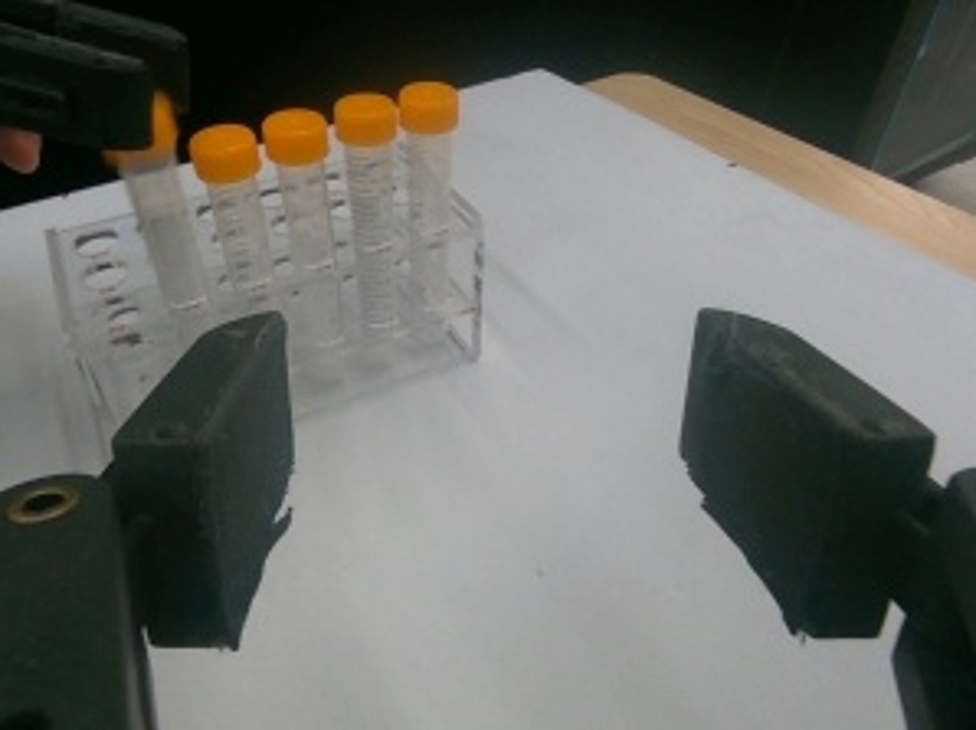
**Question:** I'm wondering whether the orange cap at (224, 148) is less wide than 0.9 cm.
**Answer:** Nope.

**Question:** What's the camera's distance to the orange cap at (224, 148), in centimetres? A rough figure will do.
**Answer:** 22 cm.

